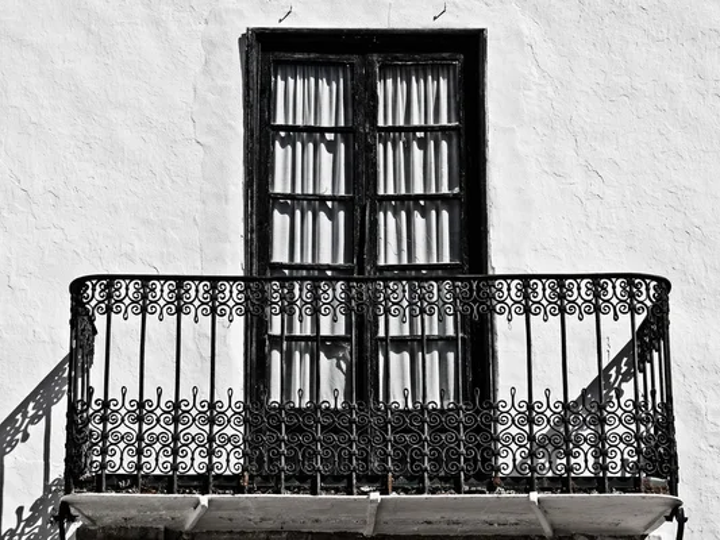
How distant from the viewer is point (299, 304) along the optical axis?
12.9 m

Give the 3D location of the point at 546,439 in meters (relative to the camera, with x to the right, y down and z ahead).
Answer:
(1.12, 1.02, 12.19)

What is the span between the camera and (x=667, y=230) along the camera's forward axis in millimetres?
13092

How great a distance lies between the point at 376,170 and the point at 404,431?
183 centimetres

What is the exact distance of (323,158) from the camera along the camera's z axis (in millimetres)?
13417

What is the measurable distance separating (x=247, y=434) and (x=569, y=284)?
217 cm

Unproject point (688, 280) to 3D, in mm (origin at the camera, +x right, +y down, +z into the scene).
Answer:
(2110, 65, 12997)

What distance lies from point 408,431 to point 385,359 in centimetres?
55

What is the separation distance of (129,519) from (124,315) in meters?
1.24

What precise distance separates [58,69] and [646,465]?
466 cm

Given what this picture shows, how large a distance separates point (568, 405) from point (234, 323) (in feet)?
7.50

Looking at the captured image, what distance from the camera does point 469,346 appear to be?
1296 cm

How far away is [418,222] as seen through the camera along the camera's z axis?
13286 millimetres

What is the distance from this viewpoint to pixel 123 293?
1270 cm

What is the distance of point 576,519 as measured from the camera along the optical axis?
12036 mm

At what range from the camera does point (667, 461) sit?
39.5 feet

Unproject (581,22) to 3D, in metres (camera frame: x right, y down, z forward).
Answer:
(1.48, -1.66, 13.52)

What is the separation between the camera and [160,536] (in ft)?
40.0
